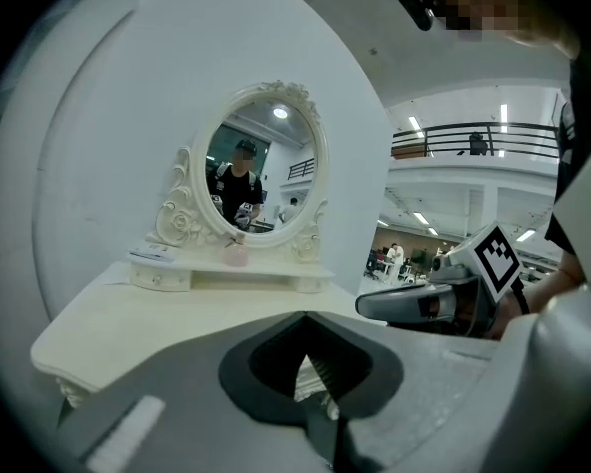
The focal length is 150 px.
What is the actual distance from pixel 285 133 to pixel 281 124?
4.2cm

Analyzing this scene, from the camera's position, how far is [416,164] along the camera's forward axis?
2193 mm

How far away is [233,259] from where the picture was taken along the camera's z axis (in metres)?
0.457

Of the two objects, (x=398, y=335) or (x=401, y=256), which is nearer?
(x=398, y=335)

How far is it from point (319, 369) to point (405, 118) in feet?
20.308

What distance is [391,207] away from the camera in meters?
3.824

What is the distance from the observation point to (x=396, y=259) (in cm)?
381.8

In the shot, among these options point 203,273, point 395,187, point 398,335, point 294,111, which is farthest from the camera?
point 395,187

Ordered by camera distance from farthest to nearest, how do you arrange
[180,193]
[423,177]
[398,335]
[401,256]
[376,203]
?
1. [401,256]
2. [423,177]
3. [376,203]
4. [180,193]
5. [398,335]

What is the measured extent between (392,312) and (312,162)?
27.24 inches

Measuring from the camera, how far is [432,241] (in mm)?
3837

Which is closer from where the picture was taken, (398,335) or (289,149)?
(398,335)

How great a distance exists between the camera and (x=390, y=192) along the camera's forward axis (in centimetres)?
347.2

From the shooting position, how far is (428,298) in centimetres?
11.3

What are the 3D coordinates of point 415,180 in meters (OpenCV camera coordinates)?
(2.271, -1.076, 2.297)

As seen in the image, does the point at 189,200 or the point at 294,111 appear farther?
the point at 294,111

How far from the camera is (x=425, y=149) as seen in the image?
221.6 cm

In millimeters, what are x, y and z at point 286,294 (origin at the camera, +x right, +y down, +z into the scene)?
(-35, 220, 551)

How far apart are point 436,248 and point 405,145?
11.184 ft

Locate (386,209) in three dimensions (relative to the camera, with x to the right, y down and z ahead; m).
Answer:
(2.645, -0.794, 3.939)

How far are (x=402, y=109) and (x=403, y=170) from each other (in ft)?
9.757

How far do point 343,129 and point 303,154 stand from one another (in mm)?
295

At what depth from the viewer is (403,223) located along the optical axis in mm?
4103
